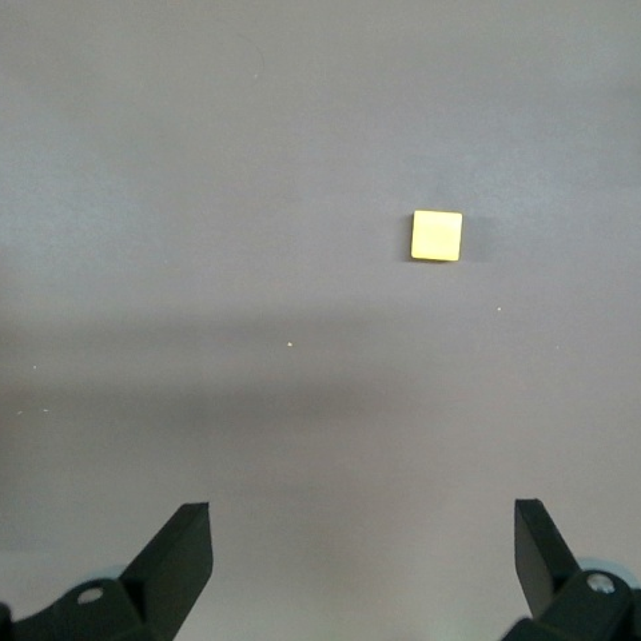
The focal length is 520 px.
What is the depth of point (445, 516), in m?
0.64
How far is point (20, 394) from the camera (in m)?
0.63
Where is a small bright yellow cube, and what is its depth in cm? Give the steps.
Pixel: (437, 233)
Edge pixels: (412, 233), (460, 237)
Span in pixels = √((460 − 412)² + (237 − 233)²) = 48 px
True span ≈ 5.2 cm
Depth = focal length × true span / span in pixels = 520 × 5.2 / 48 = 56.3 cm
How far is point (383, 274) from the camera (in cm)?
59.5
